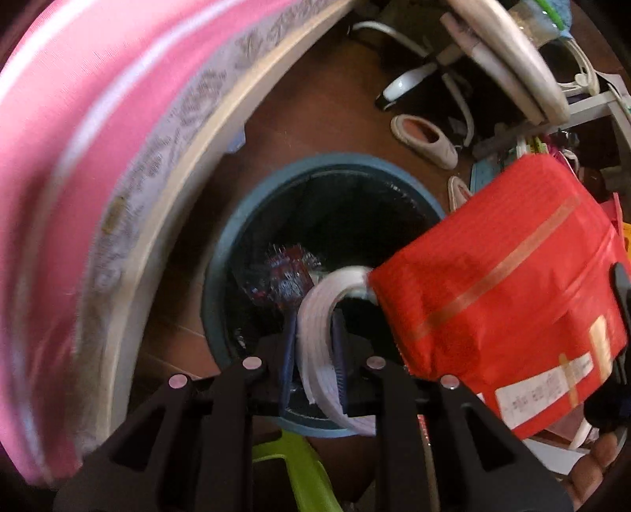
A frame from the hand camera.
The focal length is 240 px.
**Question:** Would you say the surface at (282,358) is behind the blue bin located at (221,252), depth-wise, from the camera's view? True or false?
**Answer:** False.

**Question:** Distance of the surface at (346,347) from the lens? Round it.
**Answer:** 9 cm.

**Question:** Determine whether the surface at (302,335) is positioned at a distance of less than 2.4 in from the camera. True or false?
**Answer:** False.

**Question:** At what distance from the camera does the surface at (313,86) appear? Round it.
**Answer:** 53 cm.

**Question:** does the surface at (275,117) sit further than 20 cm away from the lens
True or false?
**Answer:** True.

